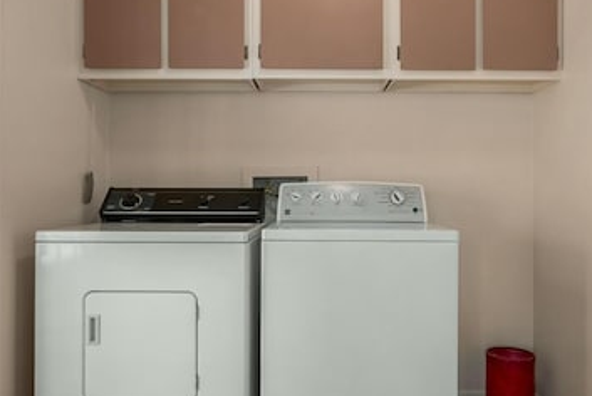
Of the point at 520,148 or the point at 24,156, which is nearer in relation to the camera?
the point at 24,156

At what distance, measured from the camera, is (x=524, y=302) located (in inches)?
107

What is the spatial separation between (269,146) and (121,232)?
1.05 meters

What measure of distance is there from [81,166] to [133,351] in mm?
970

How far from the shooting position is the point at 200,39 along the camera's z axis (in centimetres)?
237

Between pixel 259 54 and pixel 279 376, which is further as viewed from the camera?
pixel 259 54

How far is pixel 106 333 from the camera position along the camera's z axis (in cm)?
189

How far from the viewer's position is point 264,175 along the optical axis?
2.75m

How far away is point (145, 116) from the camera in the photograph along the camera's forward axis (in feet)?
9.14

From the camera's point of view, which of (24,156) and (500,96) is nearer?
(24,156)

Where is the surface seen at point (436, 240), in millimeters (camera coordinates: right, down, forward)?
(479, 145, 1825)

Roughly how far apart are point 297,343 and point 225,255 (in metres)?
0.39

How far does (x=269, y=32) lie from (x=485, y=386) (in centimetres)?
198

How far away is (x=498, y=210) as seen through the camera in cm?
272

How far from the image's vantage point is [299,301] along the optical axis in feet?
6.10

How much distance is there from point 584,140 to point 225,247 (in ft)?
4.87

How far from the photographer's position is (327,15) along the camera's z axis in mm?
2334

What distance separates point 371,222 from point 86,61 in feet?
4.61

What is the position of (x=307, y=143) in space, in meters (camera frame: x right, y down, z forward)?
(0.06, -0.27, 2.75)

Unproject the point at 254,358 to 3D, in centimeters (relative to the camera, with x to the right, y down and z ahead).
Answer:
(-15, 59, 201)

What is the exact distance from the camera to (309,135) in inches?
108
